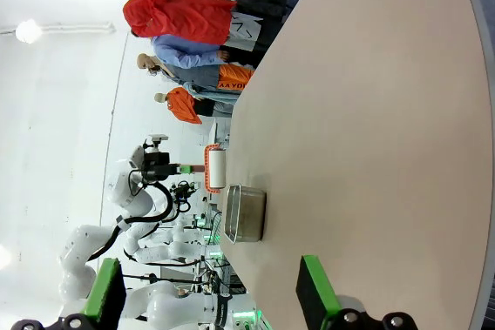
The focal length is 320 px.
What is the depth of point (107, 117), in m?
4.66
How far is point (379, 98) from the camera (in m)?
0.27
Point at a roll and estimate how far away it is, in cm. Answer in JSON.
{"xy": [217, 157], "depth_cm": 83.8}
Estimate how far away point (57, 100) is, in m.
4.29
